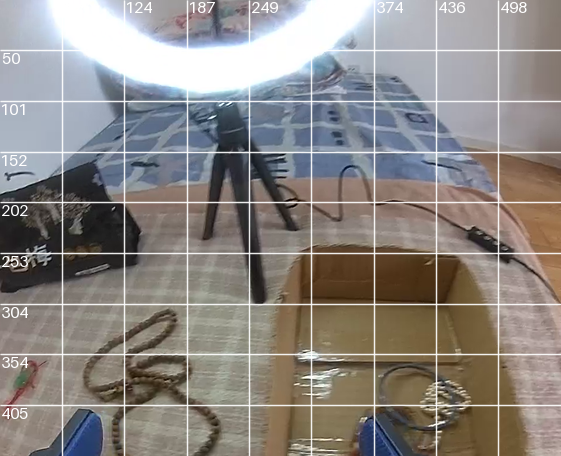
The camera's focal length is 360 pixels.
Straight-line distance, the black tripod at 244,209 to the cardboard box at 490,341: 257 millimetres.
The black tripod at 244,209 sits 362 millimetres from the camera.
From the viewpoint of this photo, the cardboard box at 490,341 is 249 millimetres away.
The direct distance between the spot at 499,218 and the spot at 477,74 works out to 1268 millimetres.
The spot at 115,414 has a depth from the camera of 257 millimetres.
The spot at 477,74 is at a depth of 1383 millimetres.
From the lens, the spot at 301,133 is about 812 millimetres away.
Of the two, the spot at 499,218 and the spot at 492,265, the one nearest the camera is the spot at 492,265.
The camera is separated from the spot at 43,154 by 784 millimetres.
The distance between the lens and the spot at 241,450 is 237 millimetres.
